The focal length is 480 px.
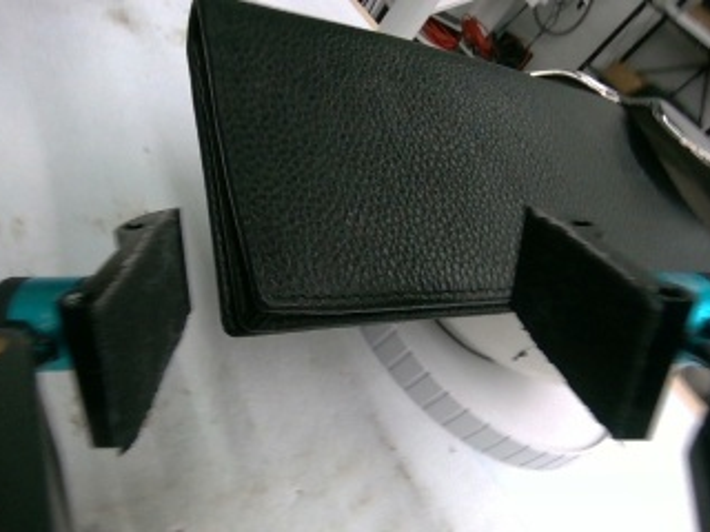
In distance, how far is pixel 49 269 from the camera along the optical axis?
142mm

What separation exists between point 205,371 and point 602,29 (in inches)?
128.67

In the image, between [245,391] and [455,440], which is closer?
[245,391]

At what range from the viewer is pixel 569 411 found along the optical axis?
0.227 metres

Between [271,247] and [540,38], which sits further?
[540,38]

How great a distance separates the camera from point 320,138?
107 mm

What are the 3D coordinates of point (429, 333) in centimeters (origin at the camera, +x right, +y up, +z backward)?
(3.0, -2.8, -20.5)

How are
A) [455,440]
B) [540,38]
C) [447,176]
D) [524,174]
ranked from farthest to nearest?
1. [540,38]
2. [455,440]
3. [524,174]
4. [447,176]

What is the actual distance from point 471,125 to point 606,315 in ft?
0.271

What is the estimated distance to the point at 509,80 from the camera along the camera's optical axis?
0.580 feet

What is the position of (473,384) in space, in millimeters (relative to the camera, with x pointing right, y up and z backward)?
(48, -48, -201)

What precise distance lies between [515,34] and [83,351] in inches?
137.78

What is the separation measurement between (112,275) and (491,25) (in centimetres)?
331.2

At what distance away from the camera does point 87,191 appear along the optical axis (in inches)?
6.59

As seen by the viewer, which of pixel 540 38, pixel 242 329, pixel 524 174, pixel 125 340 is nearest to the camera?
pixel 125 340

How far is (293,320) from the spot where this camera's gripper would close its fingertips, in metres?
0.017

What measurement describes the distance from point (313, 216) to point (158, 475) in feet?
0.280

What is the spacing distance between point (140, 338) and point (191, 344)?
0.075m

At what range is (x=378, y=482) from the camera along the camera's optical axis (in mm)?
163

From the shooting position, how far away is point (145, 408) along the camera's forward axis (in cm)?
8.3

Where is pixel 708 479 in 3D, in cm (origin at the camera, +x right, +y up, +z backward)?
(4.5, -2.7, -6.5)

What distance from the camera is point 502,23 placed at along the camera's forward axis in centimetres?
298.8

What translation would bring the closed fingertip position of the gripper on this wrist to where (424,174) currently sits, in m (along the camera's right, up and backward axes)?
(0.018, 0.029, -0.006)

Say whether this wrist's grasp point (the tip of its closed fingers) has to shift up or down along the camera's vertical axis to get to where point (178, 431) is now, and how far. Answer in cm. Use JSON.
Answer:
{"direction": "down", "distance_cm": 4.1}

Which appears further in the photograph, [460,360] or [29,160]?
[460,360]

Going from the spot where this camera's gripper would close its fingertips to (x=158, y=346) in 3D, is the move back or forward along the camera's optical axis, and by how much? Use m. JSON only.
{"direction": "back", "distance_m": 0.024}

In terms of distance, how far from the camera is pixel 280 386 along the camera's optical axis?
6.44 inches
